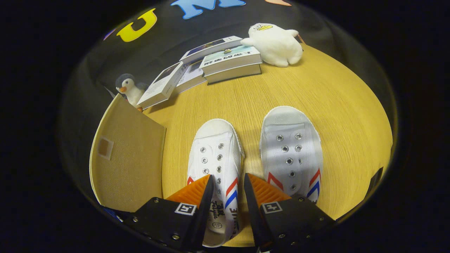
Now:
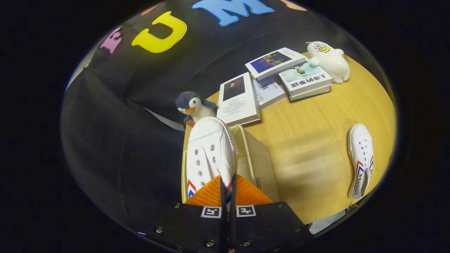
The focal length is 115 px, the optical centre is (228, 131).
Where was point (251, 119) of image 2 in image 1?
[161, 100]
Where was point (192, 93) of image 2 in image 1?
[128, 75]
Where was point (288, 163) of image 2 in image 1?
[175, 149]
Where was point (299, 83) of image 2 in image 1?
[213, 60]
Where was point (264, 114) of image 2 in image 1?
[179, 96]
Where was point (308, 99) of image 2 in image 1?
[228, 81]
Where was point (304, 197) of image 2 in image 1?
hidden
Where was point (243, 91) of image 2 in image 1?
[169, 74]
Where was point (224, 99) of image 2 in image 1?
[155, 81]
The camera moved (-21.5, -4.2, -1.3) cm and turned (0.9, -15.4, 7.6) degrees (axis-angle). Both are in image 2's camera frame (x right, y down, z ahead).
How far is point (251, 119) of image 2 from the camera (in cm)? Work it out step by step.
Match in image 1: (161, 100)
Lens distortion: too large to triangulate
Depth ≈ 36.7 cm
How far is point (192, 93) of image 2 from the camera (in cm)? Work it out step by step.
Match in image 1: (128, 75)
Lens distortion: too large to triangulate
Depth ≈ 40.8 cm
